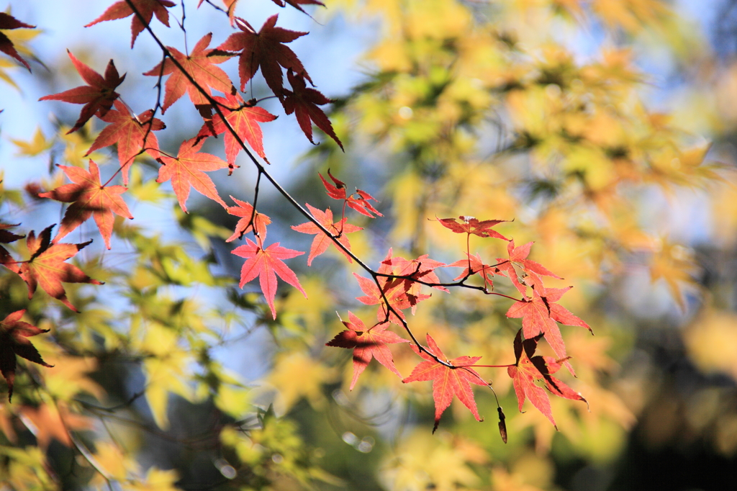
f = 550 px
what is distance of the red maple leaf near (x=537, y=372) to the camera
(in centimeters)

30.3 cm.

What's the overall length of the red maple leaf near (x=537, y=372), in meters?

0.055 m.

